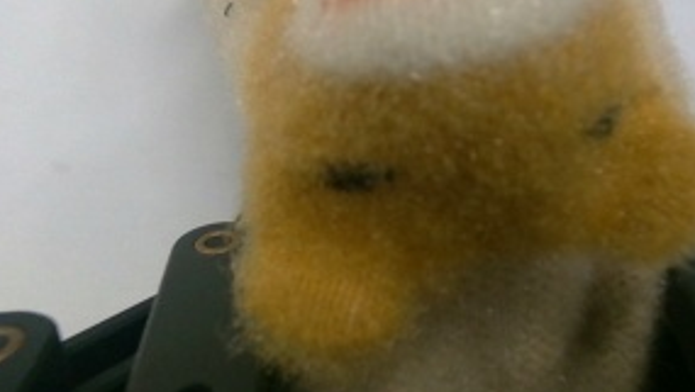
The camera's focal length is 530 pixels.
Operator: Depth to the spot at [176, 193], please.
[a] 15 inches
[b] 8 inches
[c] 5 inches
[d] 11 inches
Robot: c
Operator: What's the range from the camera to the spot at [93, 281]?
[a] 5 inches
[b] 7 inches
[c] 11 inches
[d] 4 inches
Robot: a
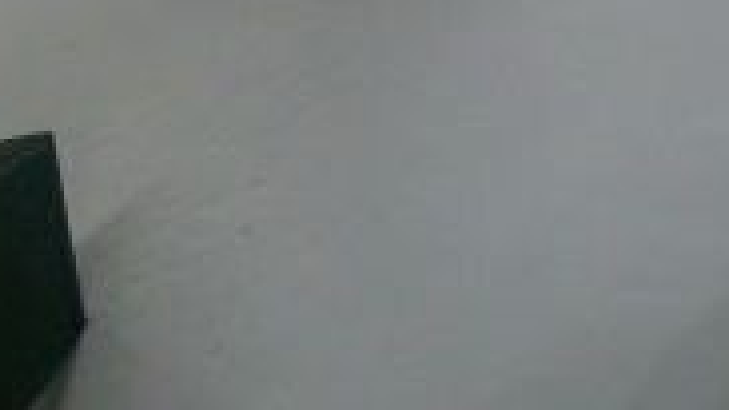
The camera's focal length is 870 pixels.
Operator: Depth to the spot at [511, 236], please.
[a] 6 inches
[b] 4 inches
[c] 2 inches
[d] 3 inches
Robot: b
Operator: What's the range from the camera to the spot at [591, 181]?
[a] 37 inches
[b] 4 inches
[c] 8 inches
[d] 18 inches
Robot: b
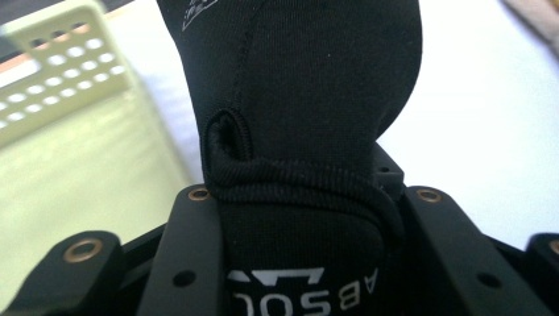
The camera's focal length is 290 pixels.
Operator: Depth to the spot at [136, 248], please.
[a] 1 inch
[b] 3 inches
Robot: b
Operator: What's the range from the camera to the spot at [58, 83]?
[a] 31 inches
[b] 21 inches
[c] 14 inches
[d] 9 inches
Robot: d
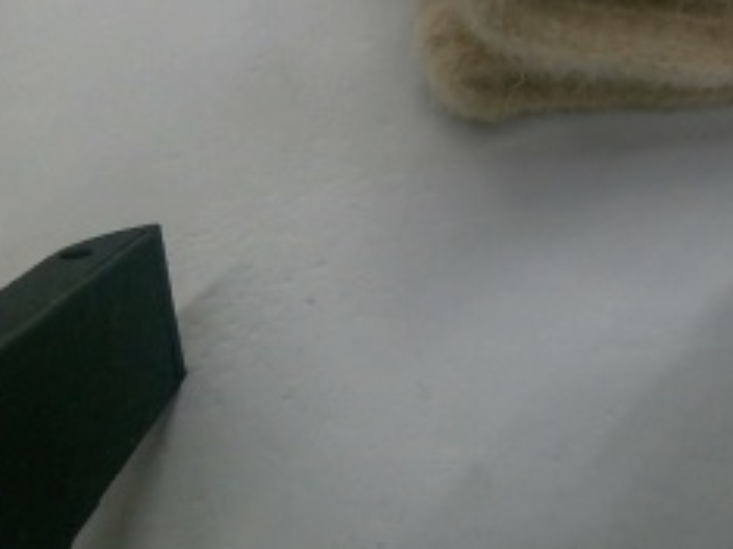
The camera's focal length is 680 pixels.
Operator: Depth to the spot at [694, 76], please.
[a] 3 inches
[b] 2 inches
Robot: a
Operator: What's the range from the camera to the spot at [578, 57]?
[a] 3 inches
[b] 6 inches
[c] 21 inches
[d] 11 inches
Robot: a
